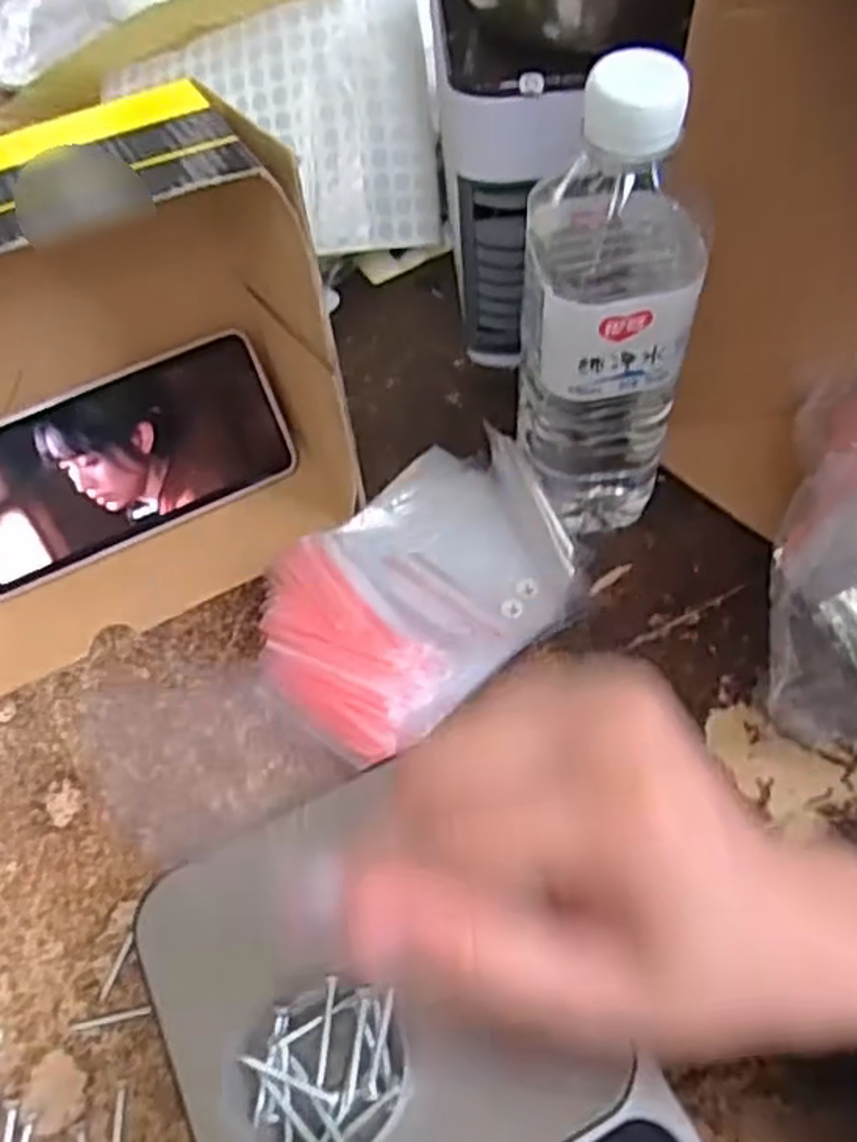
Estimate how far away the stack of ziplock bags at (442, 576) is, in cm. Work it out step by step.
Opposite edges: (280, 694), (549, 502)
Physical span ≈ 15.1 cm
Apparent span = √((549 − 280)² + (694 − 502)²) = 330 px
Focal length ≈ 910 px
Distance from the camera = focal length × physical span ÷ apparent span = 910 × 15.1 ÷ 330 = 41.6 cm
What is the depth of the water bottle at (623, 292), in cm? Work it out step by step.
Opposite edges: (626, 48), (601, 532)
Physical span ≈ 19.4 cm
Apparent span = √((626 − 601)² + (532 − 48)²) = 485 px
Distance from the camera = focal length × physical span ÷ apparent span = 910 × 19.4 ÷ 485 = 36.4 cm
